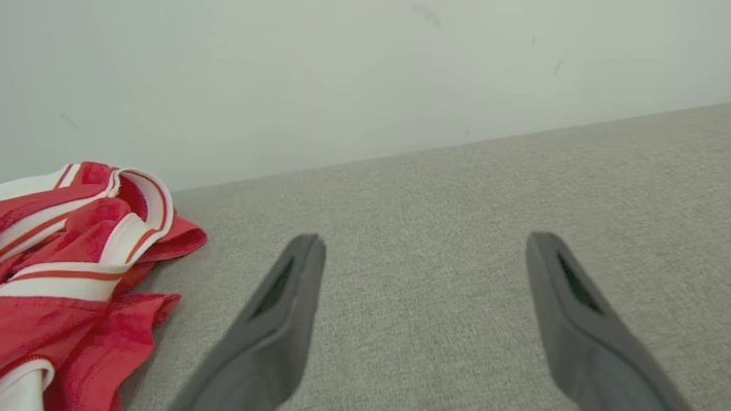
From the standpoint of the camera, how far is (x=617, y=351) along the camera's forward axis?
70 mm

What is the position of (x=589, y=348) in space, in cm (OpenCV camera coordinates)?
(3.3, 2.1, 7.3)

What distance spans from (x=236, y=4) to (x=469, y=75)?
10.90 inches

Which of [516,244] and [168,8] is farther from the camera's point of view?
[168,8]

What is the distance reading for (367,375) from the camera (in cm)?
22.6

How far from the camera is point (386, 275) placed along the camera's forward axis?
0.910 ft

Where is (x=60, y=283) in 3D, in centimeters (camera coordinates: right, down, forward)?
(-13.4, 3.4, 23.5)

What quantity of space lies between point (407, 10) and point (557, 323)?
535mm

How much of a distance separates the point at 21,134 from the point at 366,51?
1.336 feet

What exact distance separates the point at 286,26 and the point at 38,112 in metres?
0.30

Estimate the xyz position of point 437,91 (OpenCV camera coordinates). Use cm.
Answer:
(8.8, -14.0, 61.1)

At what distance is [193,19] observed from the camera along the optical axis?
54.9 centimetres

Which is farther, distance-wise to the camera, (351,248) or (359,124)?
(359,124)

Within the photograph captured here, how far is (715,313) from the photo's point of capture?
216 millimetres

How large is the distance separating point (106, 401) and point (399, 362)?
0.399ft

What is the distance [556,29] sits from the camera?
0.58 meters

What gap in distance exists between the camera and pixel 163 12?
544 mm

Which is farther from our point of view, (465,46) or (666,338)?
(465,46)

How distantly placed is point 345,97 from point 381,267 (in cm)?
36.0

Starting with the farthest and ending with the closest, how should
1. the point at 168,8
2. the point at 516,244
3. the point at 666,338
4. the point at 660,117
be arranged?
the point at 168,8 > the point at 660,117 > the point at 516,244 > the point at 666,338

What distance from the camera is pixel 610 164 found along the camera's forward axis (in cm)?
34.0

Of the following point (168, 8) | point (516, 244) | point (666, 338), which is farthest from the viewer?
point (168, 8)

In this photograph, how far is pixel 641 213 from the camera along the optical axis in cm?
28.3
